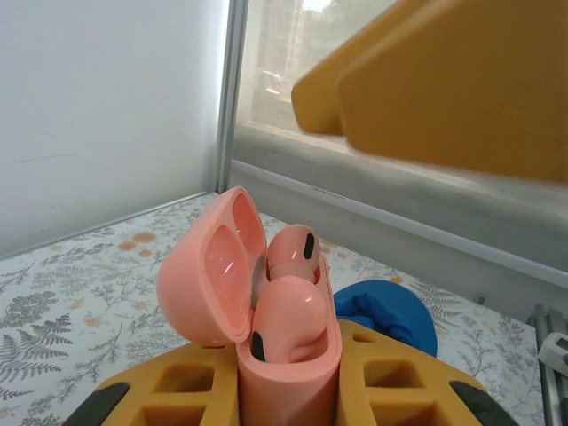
(1) What's the z-distance of point 448,328 from the camera, in metres?
Solution: approximately 0.527 m
(2) If I'm looking through this camera, how far away is point 114,345, in metres?
Solution: approximately 0.405 m
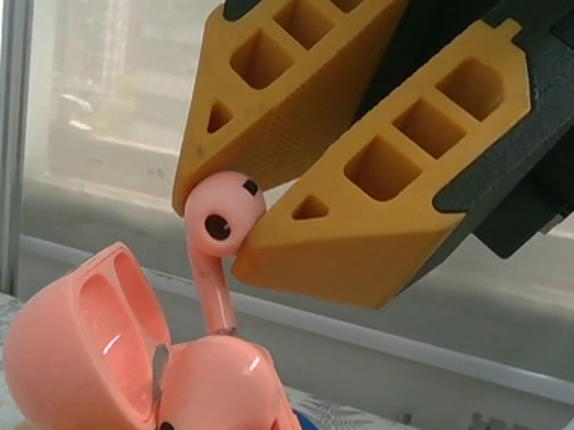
(3) What's the z-distance of point 35,270 from the camera, in metres?
Solution: approximately 0.952 m
(4) If I'm looking through this camera, how far away is point 126,126, in metres?
Solution: approximately 0.885 m
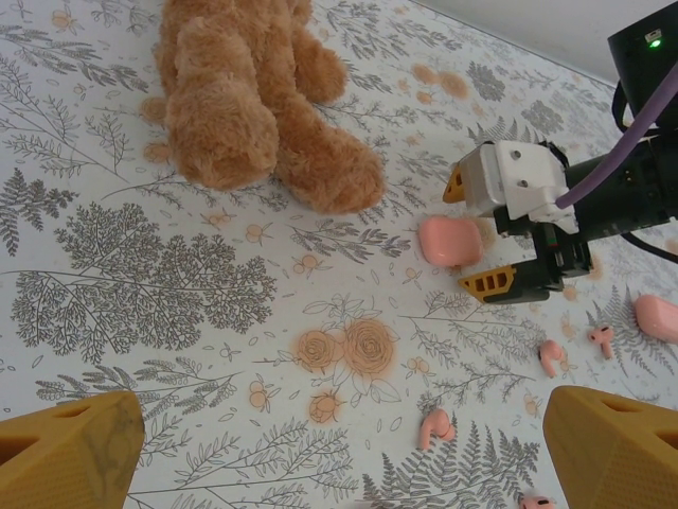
(5) What's the z-distance of point 338,91 from the camera, in metres?
Solution: approximately 0.386 m
(6) If I'm looking through this camera, how far away is point 135,415, in metres?
Solution: approximately 0.092 m
